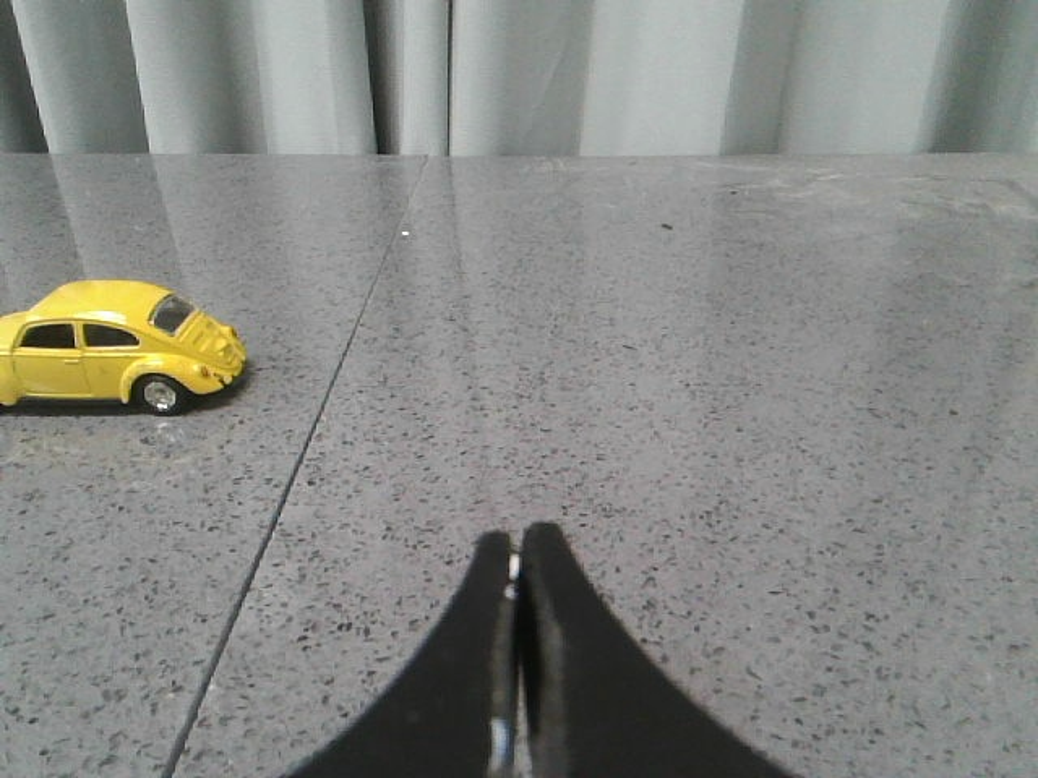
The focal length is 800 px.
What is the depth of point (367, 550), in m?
0.232
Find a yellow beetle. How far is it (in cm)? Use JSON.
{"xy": [124, 341], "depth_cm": 29.2}
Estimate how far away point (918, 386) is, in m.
0.319
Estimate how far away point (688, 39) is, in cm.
63.1
